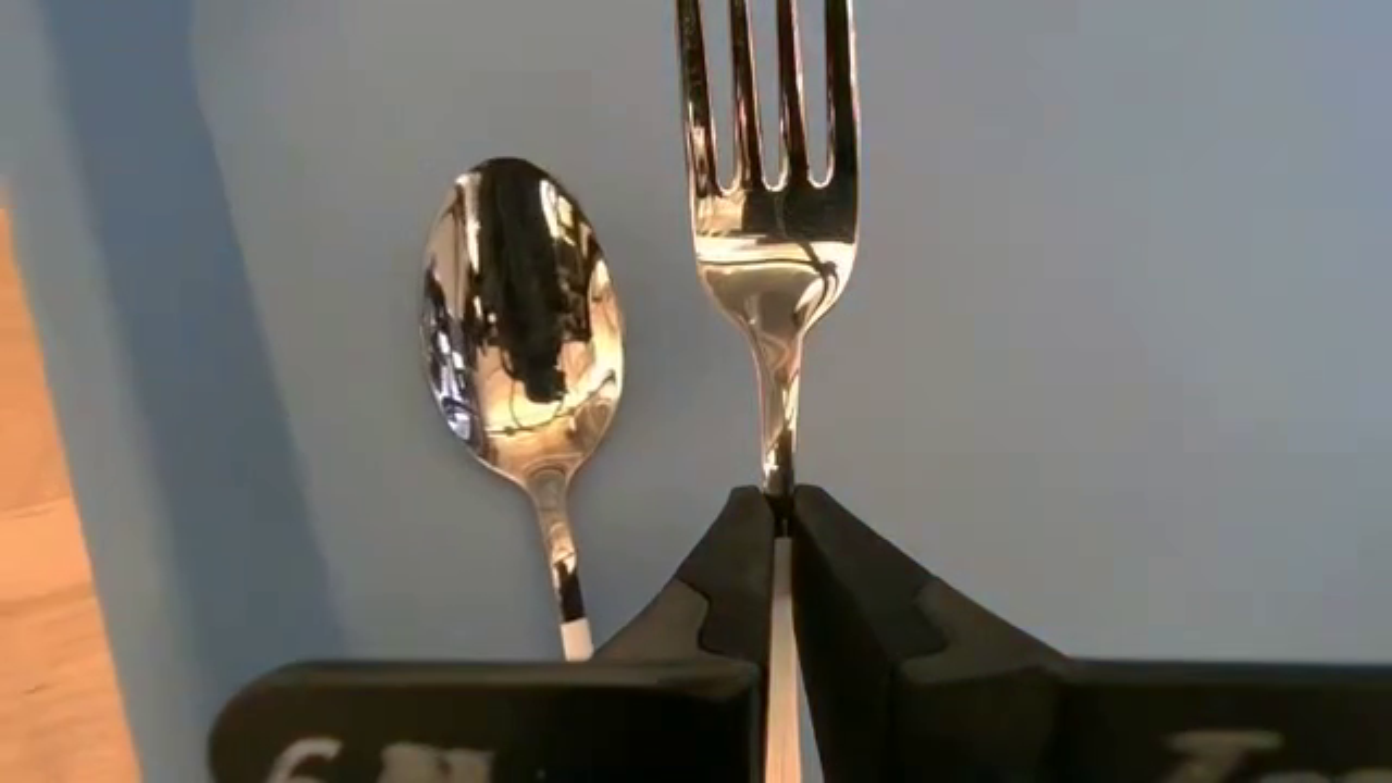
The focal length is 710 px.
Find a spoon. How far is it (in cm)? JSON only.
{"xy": [518, 307], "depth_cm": 11.9}
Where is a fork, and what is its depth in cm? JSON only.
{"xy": [775, 229], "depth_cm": 10.6}
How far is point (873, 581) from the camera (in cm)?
7.4
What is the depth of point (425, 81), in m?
0.136
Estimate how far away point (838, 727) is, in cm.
7.1
